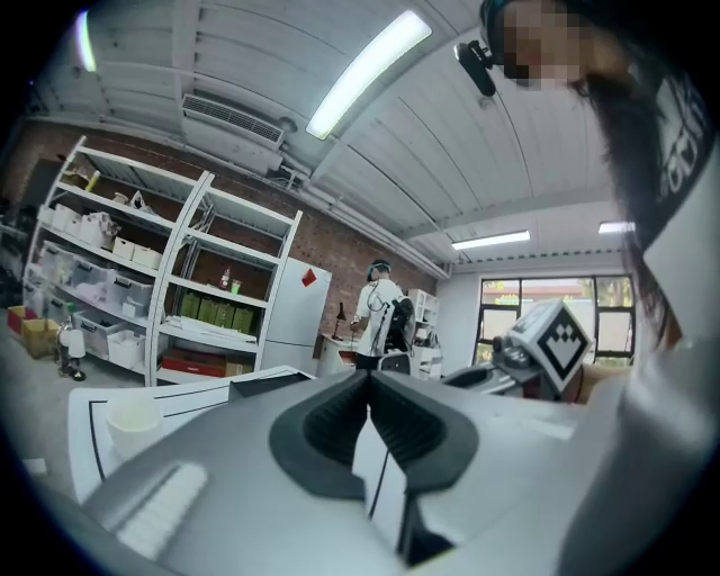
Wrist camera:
**Quick one: depth of the surface at column 209, row 330? Tell me briefly.**
I'd estimate 1.23 meters.

**Quick one: depth of the surface at column 318, row 357? Tell me briefly.**
I'd estimate 2.39 meters.

**Quick one: depth of the surface at column 244, row 322? Tell me briefly.**
I'd estimate 1.52 meters.

